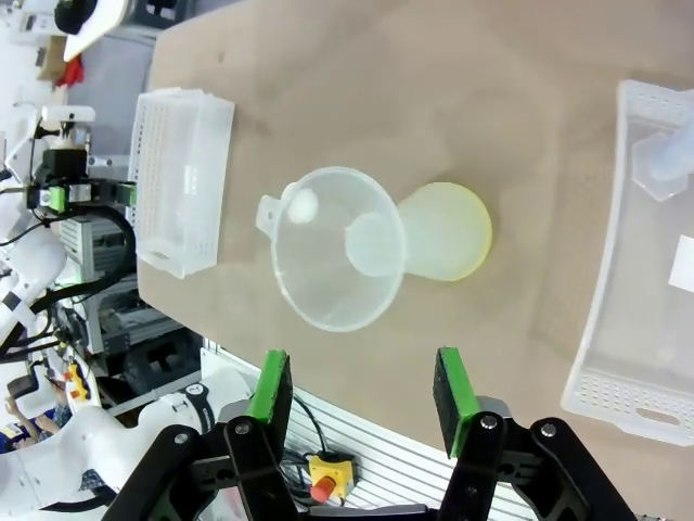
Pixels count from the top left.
1. Note to self: check how much farther the spot at pixel <220, 191> is from the camera than the spot at pixel <447, 29>.
(A) 220 mm
(B) 150 mm
A
2. Compute the depth of the spot at pixel <220, 72> in camera coordinates.
(A) 569 mm
(B) 384 mm
A
3. Nearer to camera: the spot at pixel <491, 406>, or the spot at pixel <484, 205>?
(A) the spot at pixel <491, 406>
(B) the spot at pixel <484, 205>
A
4. Give me the range from the camera to the spot at pixel <202, 468>.
(A) 182 mm
(B) 90 mm
B
5. Tell me how far into the scene the spot at pixel <423, 65> sits, measured from the camera.
(A) 87 mm
(B) 187 mm
(C) 398 mm
(D) 41 mm
C
6. What's the spatial distance between the spot at pixel <220, 191> and the spot at pixel <423, 65>?
(A) 202 mm
(B) 365 mm
B
